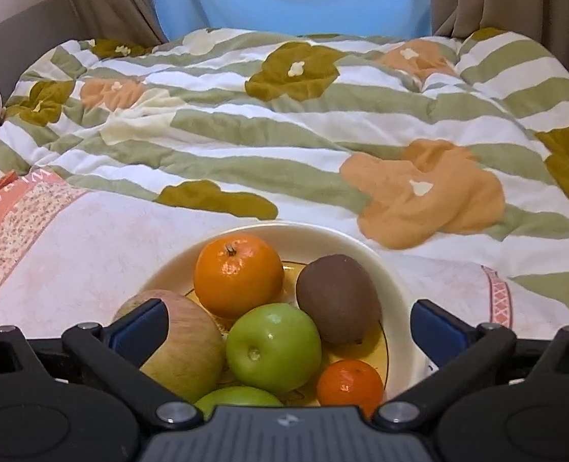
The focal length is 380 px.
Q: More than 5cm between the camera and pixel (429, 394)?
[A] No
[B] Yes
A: B
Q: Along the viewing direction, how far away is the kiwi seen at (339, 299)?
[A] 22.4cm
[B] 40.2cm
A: A
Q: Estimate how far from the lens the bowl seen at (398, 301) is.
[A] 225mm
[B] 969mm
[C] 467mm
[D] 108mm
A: A
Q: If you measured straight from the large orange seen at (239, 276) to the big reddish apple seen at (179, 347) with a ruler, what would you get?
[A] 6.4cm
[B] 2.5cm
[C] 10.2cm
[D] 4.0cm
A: A
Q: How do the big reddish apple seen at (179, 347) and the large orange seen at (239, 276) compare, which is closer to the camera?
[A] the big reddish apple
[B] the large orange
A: A
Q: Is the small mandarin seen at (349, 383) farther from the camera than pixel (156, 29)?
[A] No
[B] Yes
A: A
